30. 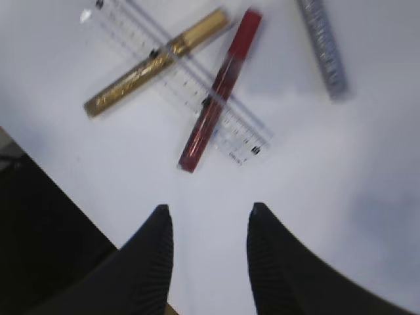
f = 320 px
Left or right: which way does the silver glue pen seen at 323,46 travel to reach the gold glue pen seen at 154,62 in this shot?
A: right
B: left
B

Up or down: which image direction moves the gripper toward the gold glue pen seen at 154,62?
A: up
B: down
A

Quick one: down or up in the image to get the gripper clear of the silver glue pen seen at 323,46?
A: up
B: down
B

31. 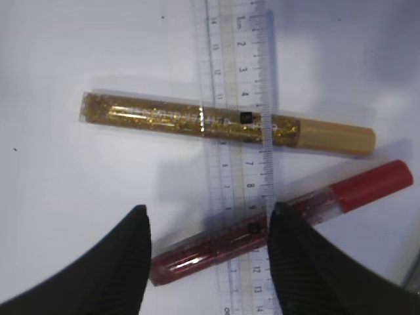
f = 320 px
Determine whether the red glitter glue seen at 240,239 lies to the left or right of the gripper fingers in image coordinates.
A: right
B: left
A

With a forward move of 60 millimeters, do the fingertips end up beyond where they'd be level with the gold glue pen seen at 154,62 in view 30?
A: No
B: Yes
A

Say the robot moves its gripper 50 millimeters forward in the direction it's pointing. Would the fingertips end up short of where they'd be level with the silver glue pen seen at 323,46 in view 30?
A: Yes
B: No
A

